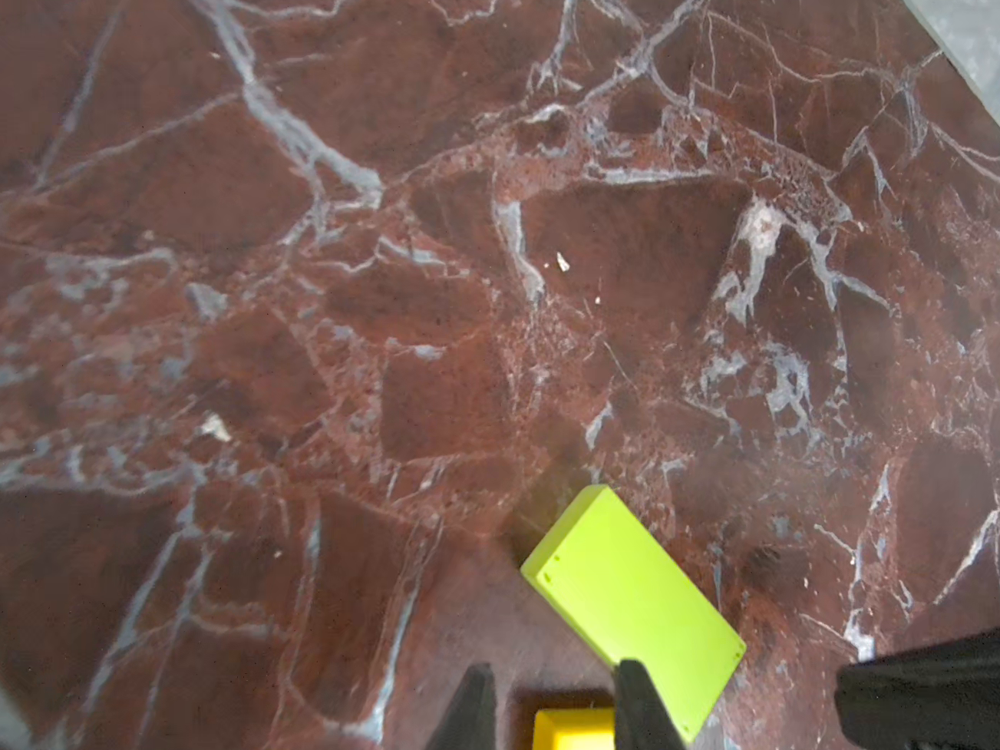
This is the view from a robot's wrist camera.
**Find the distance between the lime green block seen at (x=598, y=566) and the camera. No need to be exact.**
13 centimeters

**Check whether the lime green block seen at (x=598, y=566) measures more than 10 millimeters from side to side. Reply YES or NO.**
YES

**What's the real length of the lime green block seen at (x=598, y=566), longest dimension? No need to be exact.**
6 centimeters

